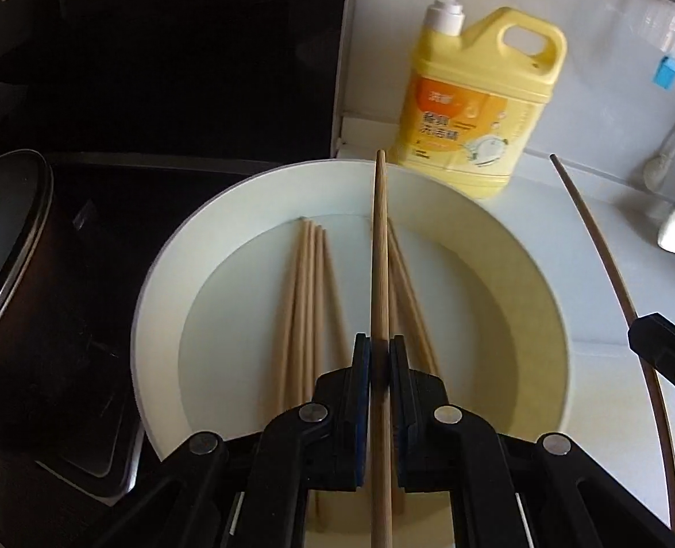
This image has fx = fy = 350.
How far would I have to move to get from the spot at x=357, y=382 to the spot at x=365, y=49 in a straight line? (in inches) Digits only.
14.4
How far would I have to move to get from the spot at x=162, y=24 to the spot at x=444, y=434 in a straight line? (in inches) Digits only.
15.0
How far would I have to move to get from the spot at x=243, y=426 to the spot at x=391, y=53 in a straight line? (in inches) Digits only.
15.0
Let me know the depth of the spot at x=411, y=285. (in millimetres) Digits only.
283
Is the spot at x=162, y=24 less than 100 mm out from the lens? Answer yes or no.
no
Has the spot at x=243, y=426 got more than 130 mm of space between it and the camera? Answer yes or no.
yes
